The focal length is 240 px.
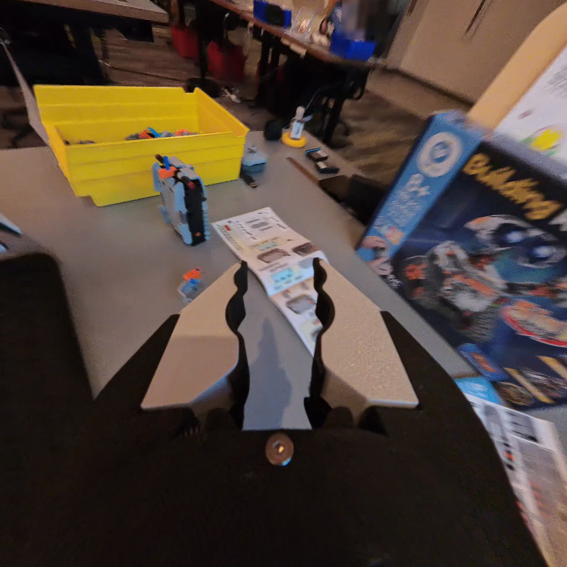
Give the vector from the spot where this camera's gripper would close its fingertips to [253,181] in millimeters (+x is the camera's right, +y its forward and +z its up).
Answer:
(-63, 359, 206)

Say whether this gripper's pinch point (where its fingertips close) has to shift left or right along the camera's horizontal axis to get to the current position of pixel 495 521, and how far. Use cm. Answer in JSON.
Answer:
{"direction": "right", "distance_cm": 4.0}

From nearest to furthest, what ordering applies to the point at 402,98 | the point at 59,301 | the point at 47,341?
the point at 47,341 < the point at 59,301 < the point at 402,98

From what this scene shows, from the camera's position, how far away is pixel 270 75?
2264mm

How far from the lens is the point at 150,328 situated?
0.939 ft

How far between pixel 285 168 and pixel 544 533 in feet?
2.249

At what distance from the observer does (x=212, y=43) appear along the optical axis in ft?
9.538

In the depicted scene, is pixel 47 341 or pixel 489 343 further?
pixel 489 343

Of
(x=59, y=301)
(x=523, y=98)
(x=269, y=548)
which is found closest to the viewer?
(x=269, y=548)

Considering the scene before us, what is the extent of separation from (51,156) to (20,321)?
38.0 centimetres

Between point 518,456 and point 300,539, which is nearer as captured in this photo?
point 300,539

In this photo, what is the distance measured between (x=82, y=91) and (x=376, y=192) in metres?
0.581

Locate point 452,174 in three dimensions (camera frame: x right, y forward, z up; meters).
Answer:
(0.195, 0.274, 0.125)

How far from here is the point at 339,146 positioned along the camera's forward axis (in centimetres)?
255.6

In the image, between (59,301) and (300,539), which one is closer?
(300,539)

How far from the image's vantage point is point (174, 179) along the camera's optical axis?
0.303 m

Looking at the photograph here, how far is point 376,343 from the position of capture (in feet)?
0.262

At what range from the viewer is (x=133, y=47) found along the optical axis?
3.170m

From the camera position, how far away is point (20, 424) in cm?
19.6

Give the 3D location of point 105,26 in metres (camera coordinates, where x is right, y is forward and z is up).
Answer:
(-0.804, 1.074, 1.161)

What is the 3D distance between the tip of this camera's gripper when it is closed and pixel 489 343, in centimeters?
32.2

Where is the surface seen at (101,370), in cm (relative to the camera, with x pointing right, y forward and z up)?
(-19.1, 25.0, -9.1)

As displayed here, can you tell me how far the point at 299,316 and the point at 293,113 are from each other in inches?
109.80

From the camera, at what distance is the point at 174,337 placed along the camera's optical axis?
0.271ft

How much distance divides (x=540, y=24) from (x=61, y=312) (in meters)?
0.634

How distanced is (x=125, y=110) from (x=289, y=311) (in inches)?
20.39

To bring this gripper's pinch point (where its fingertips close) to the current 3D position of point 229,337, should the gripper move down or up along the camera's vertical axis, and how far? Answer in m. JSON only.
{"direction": "down", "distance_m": 0.032}
